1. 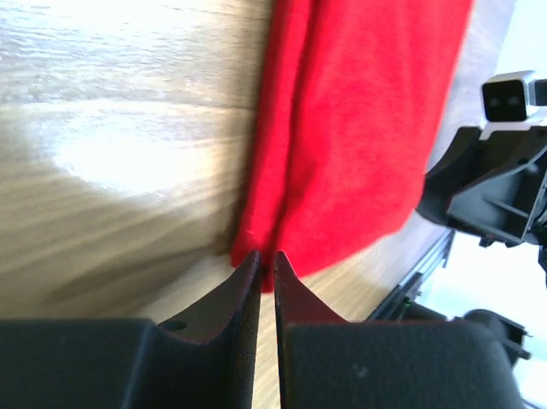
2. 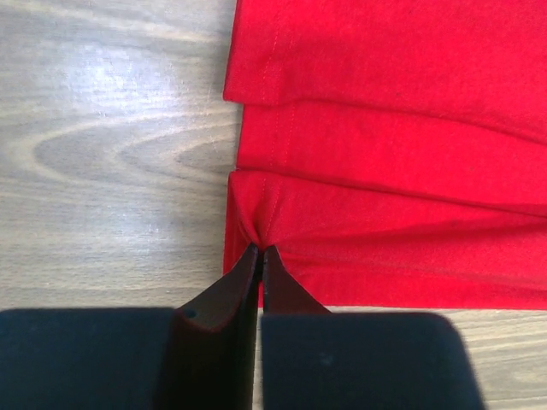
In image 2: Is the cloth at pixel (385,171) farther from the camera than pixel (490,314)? No.
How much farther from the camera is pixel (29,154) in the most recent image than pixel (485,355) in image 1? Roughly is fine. 104 mm.
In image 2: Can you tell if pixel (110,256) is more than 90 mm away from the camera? Yes.
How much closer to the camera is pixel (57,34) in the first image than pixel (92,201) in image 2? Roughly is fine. 59 mm.
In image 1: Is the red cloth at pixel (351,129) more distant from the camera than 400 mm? No.
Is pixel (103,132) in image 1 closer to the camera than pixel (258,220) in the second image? Yes.
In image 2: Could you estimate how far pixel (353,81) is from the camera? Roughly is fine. Approximately 139 mm.
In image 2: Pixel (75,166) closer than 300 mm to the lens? Yes.
